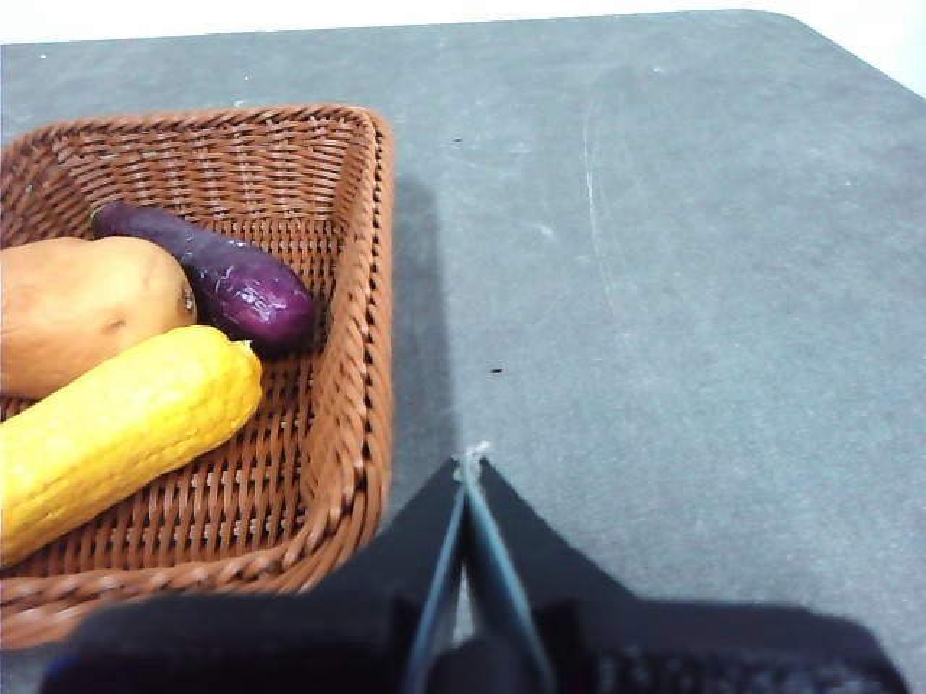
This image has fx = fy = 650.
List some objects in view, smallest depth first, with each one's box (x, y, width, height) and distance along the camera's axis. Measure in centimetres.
1. yellow corn cob: [0, 325, 262, 240]; 20.9 cm
2. brown wicker basket: [0, 104, 394, 544]; 23.7 cm
3. purple eggplant: [91, 201, 226, 153]; 25.8 cm

